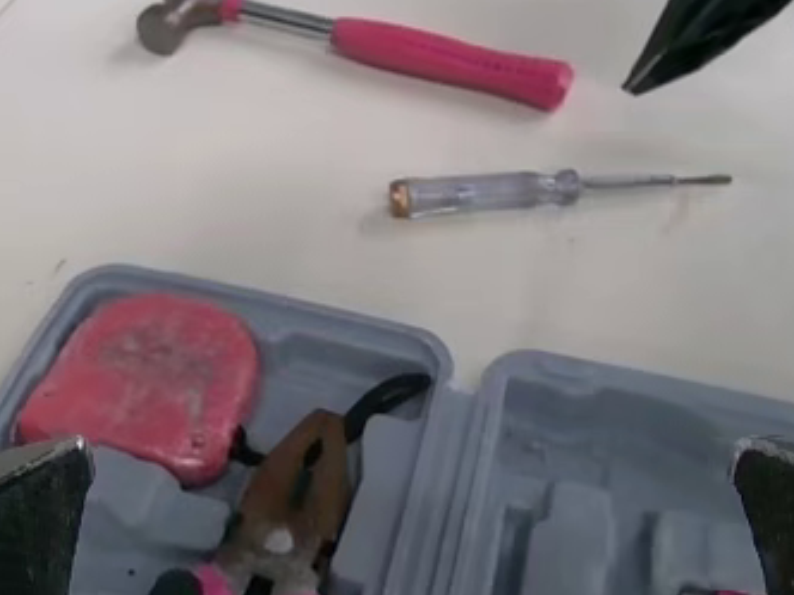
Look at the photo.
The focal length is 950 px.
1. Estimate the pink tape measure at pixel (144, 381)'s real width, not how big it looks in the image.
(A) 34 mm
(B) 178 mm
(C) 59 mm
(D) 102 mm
(C)
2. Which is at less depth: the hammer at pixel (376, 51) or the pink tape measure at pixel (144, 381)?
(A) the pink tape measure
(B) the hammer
(A)
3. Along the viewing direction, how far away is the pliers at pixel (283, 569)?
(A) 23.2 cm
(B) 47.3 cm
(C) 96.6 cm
(A)
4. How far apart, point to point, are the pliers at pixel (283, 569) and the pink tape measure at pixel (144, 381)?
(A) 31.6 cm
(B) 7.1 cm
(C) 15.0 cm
(B)
